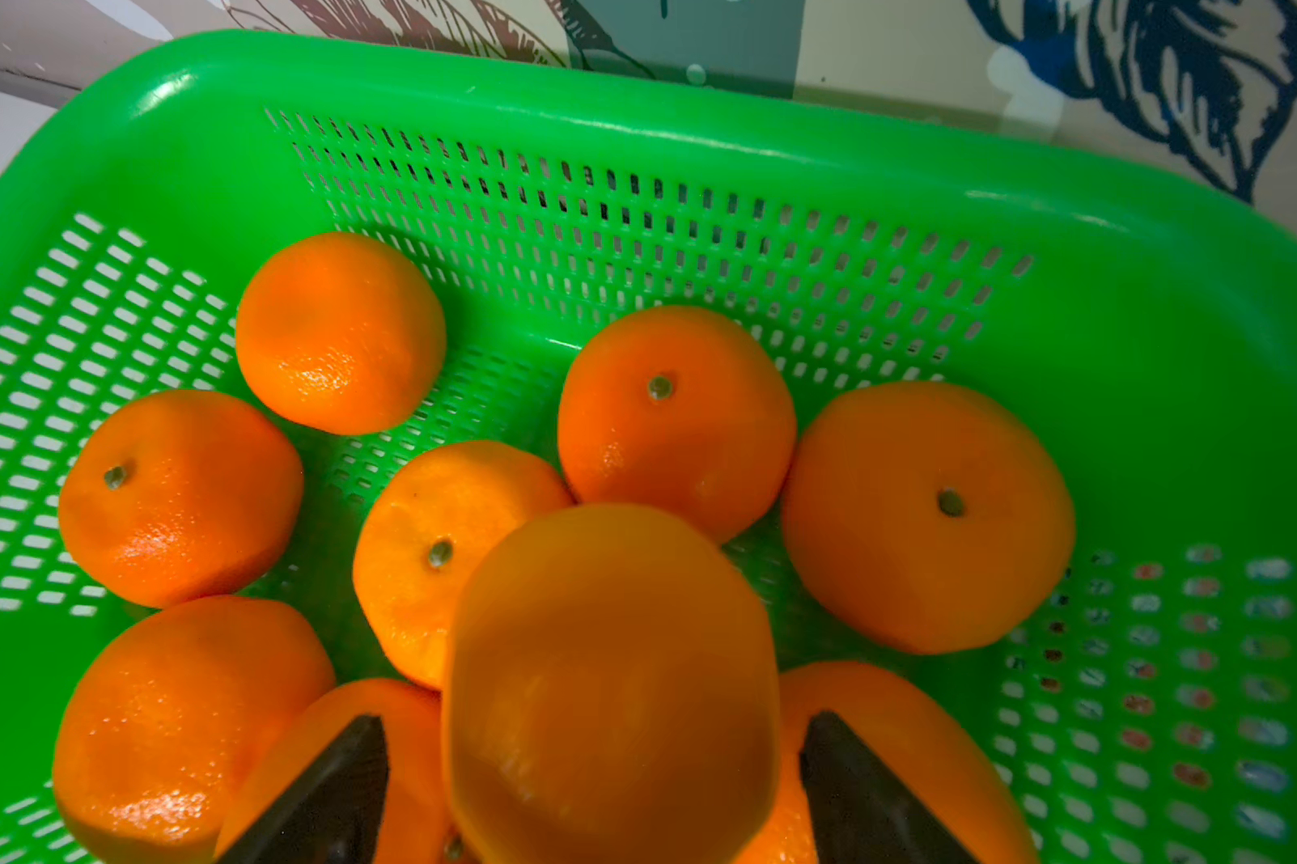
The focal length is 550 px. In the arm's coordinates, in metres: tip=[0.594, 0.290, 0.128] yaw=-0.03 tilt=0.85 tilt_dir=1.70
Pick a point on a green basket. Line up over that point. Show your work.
Green basket: pixel (1060, 280)
Going straight down, the gripper lands at: (598, 740)
Offset right in the image: about 0.108 m
Offset up in the image: about 0.092 m
Image right, in the arm's axes = (cos(yaw), sin(yaw)) = (cos(-0.03), sin(-0.03)) = (1.000, -0.030)
Image up, in the arm's axes = (-sin(yaw), cos(yaw)) = (0.030, 1.000)
Move = offset right * image right + offset up * image up = 0.108 * (1.000, -0.030) + 0.092 * (0.030, 1.000) = (0.111, 0.089) m
Target = tip + move = (0.594, 0.290) + (0.111, 0.089) = (0.705, 0.379) m
Distance to move = sqrt(0.111^2 + 0.089^2) = 0.142 m
Lined up before the move (within 0.02 m)? 0.142 >= 0.02, so no
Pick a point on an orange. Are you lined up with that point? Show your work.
Orange: pixel (676, 428)
Going straight down, the gripper lands at: (598, 740)
Offset right in the image: about 0.016 m
Offset up in the image: about 0.070 m
Image right, in the arm's axes = (cos(yaw), sin(yaw)) = (cos(-0.03), sin(-0.03)) = (1.000, -0.030)
Image up, in the arm's axes = (-sin(yaw), cos(yaw)) = (0.030, 1.000)
Move = offset right * image right + offset up * image up = 0.016 * (1.000, -0.030) + 0.070 * (0.030, 1.000) = (0.018, 0.070) m
Target = tip + move = (0.594, 0.290) + (0.018, 0.070) = (0.612, 0.360) m
Distance to move = sqrt(0.018^2 + 0.070^2) = 0.072 m
Lined up (within 0.02 m)? 0.072 >= 0.02, so no
